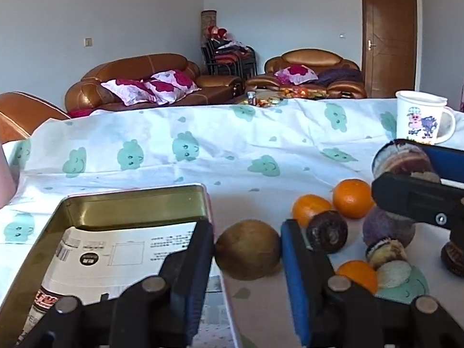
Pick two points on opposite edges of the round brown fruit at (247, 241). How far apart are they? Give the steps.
Physical span ≈ 2.5 cm
Edges: (247, 219), (247, 280)
Span in the image = 280 − 219 = 61 px
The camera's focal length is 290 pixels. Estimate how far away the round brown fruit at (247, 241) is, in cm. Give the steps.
Depth = focal length × physical span ÷ span in the image = 290 × 2.5 ÷ 61 = 11.9 cm
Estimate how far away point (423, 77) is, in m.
3.74
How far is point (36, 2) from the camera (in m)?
1.85
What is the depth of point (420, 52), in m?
3.72
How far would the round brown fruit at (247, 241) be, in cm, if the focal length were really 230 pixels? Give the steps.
Depth = focal length × physical span ÷ span in the image = 230 × 2.5 ÷ 61 = 9.4 cm
